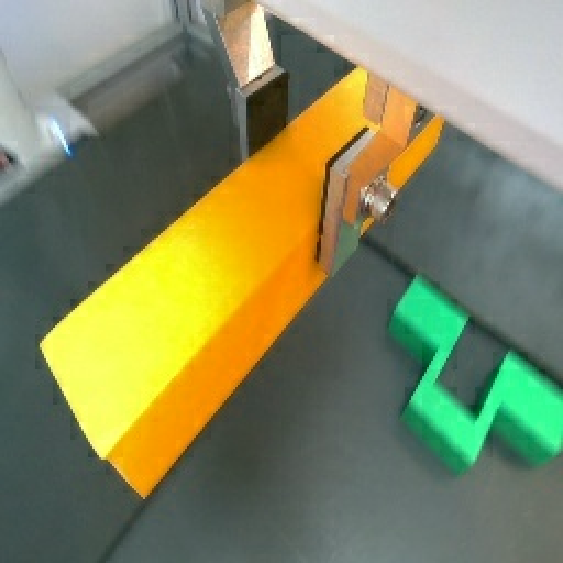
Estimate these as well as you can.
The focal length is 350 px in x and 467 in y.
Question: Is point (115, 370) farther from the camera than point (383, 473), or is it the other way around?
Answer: point (383, 473)

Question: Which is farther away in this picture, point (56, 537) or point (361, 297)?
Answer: point (361, 297)

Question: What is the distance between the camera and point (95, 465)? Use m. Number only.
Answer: 0.271

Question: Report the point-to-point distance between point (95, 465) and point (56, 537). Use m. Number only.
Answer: 0.044

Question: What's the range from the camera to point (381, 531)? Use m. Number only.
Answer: 0.289

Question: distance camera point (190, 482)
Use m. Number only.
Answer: 0.307

